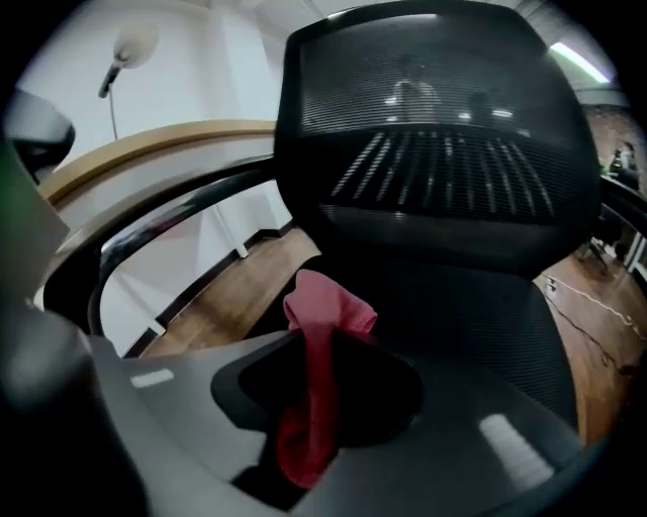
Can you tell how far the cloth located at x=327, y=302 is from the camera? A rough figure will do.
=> 113 mm
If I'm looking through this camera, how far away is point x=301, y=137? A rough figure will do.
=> 184 mm
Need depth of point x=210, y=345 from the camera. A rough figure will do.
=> 633 mm
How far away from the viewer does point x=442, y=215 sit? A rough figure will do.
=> 170 mm
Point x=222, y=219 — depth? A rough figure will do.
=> 1127 mm
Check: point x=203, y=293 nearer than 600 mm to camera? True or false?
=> False
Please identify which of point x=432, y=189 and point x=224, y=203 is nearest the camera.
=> Point x=432, y=189
